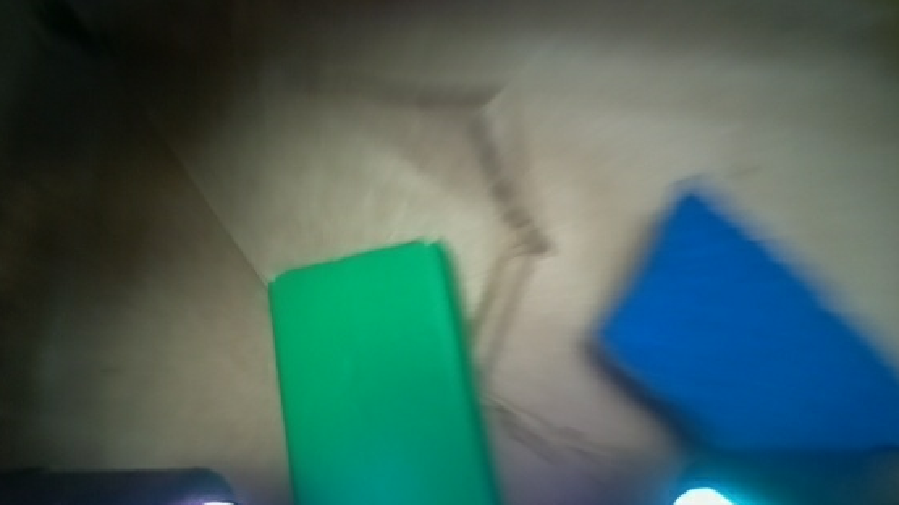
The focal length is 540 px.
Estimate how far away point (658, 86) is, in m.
0.094
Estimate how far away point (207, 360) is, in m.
0.100
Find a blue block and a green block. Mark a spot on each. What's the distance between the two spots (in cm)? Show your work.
Blue block: pixel (754, 348), depth ≈ 8.1 cm
Green block: pixel (390, 457), depth ≈ 7.7 cm
Offset across the image ≈ 5.8 cm
Depth offset = 8.1 - 7.7 = 0.4 cm
Straight-line distance = √(offset across the image² + depth offset²) = √(5.8² + 0.4²) = 5.8 cm
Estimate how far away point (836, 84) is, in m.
0.090
